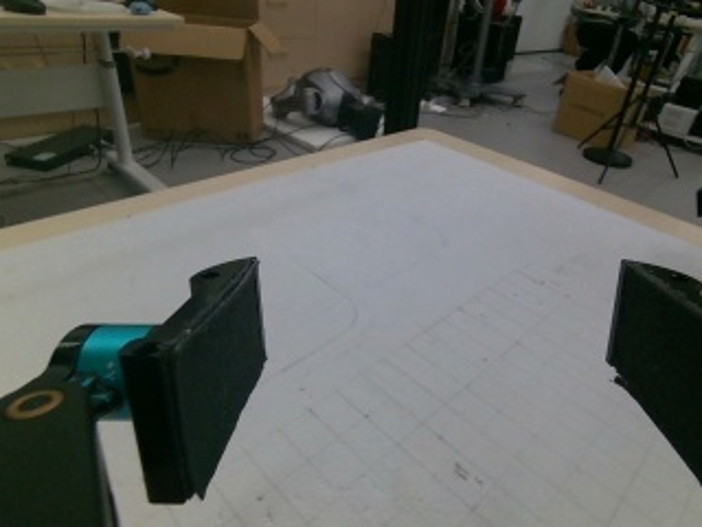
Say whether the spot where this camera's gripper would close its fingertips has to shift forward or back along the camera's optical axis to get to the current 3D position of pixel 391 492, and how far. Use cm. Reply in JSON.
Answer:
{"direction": "forward", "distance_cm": 10.9}

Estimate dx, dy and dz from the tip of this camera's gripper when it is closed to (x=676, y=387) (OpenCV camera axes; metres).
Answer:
(0.035, 0.013, -0.038)

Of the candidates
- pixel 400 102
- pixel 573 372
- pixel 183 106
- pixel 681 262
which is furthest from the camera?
pixel 183 106

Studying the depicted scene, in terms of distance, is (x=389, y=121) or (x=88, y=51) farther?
(x=88, y=51)

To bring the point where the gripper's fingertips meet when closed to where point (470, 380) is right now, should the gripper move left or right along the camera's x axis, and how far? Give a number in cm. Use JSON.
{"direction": "right", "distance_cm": 5.3}

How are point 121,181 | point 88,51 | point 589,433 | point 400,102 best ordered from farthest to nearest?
point 121,181, point 88,51, point 400,102, point 589,433

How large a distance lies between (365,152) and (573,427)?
0.443 meters

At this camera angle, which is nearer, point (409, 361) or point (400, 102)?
point (409, 361)

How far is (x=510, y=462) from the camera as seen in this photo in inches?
9.28

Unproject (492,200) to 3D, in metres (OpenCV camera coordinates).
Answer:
(0.152, -0.067, 0.501)

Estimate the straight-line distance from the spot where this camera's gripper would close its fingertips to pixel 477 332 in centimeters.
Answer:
22.1

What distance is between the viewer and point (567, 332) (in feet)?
1.061

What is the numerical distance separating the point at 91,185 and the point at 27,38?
559mm

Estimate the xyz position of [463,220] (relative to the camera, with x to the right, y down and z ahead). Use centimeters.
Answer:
(11.1, -4.2, 45.7)

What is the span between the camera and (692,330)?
0.234ft

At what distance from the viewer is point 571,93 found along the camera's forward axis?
271.2 centimetres

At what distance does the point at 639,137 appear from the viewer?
111.09 inches

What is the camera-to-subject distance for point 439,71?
3.758 metres

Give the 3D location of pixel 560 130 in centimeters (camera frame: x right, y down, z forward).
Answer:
(129.4, -82.0, 283.3)

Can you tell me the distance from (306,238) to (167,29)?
132.0cm

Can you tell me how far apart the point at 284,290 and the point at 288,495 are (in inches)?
6.13

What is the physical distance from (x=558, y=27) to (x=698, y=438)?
5.383 meters

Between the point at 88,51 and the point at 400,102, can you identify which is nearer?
the point at 400,102

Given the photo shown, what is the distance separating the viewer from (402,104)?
1.473 metres

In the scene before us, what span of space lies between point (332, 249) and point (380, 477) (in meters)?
0.208

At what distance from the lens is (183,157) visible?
2205 mm

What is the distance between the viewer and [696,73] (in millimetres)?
2749
